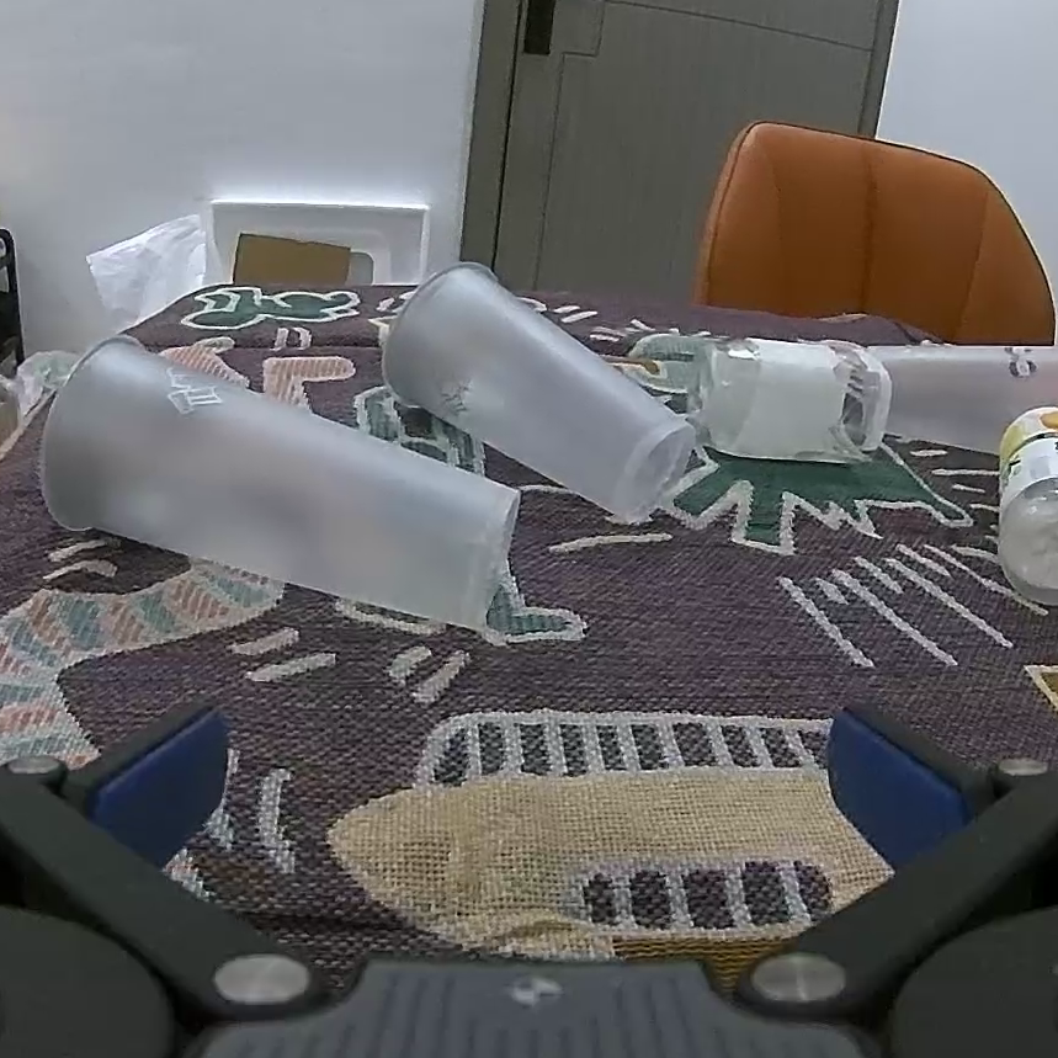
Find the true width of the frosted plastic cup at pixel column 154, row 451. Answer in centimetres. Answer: about 6.5 cm
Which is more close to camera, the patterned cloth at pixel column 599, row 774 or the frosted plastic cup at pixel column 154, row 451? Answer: the patterned cloth
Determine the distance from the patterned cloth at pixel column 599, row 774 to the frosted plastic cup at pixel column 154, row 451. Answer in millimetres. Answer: about 202 mm
